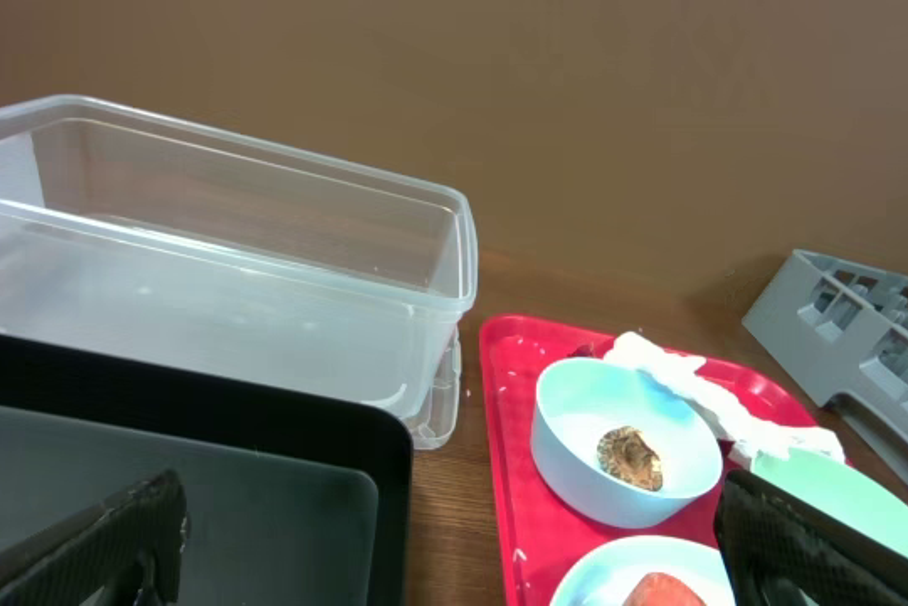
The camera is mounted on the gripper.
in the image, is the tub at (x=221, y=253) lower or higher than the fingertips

Higher.

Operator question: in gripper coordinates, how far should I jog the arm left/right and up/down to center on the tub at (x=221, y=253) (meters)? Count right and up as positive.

[-0.117, -0.024]

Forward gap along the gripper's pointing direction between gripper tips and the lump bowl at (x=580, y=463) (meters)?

0.157

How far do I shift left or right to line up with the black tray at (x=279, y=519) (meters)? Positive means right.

-0.086

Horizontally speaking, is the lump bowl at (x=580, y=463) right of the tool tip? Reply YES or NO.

YES.

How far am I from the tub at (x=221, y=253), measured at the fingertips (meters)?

0.219

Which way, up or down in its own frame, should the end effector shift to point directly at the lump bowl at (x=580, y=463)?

down

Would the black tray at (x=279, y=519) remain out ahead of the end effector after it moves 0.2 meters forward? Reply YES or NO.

NO.

